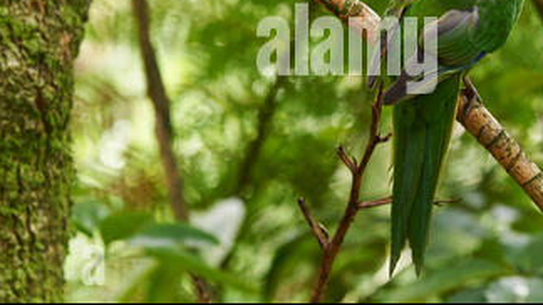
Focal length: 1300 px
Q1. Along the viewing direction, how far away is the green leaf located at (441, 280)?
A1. 1037 mm

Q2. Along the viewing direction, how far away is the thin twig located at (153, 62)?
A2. 1164 mm

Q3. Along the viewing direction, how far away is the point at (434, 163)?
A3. 763 mm

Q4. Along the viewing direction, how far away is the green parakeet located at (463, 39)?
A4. 753 mm

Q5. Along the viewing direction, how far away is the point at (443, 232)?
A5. 1142 mm

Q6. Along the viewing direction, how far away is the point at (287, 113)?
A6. 1244 mm

